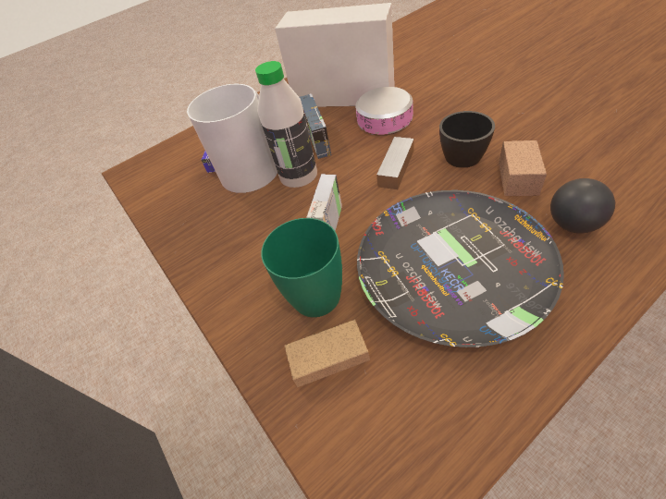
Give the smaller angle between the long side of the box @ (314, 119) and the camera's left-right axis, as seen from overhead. roughly 76°
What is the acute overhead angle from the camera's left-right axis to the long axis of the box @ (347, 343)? roughly 18°
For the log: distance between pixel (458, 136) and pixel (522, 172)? roughly 118 millimetres
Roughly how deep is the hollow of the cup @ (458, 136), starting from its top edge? roughly 45 millimetres
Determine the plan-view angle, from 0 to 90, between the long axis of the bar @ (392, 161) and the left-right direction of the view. roughly 68°
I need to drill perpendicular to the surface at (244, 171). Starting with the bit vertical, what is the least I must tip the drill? roughly 90°
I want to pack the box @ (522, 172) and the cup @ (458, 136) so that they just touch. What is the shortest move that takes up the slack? roughly 14 millimetres
